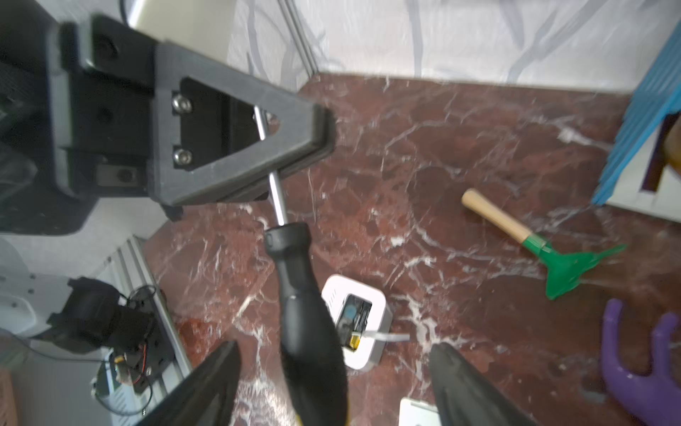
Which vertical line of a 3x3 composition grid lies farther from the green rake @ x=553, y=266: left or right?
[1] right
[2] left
[2] left
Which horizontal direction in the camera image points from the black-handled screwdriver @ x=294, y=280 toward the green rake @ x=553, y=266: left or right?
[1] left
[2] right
[2] right
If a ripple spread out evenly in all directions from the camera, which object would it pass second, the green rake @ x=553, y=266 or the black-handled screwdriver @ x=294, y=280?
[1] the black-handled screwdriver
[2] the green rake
[2] the green rake
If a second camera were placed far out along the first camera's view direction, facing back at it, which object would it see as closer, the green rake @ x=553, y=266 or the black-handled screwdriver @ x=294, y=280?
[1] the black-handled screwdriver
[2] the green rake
[2] the green rake
